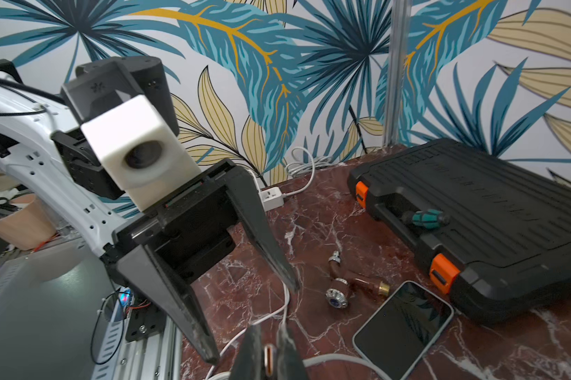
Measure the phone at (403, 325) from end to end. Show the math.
True size ≈ 14.6 cm
Edges: (373, 364), (431, 292)
Size in pixels = √((431 − 373)² + (364 − 292)²) = 92 px
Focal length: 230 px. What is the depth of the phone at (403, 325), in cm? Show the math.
Distance = focal length × true size ÷ size in pixels = 230 × 14.6 ÷ 92 = 36.5 cm
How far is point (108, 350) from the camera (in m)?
0.424
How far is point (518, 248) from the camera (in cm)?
32.9
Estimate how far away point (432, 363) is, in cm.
31.6
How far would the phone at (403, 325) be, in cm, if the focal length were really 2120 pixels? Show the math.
Distance = focal length × true size ÷ size in pixels = 2120 × 14.6 ÷ 92 = 336.4 cm
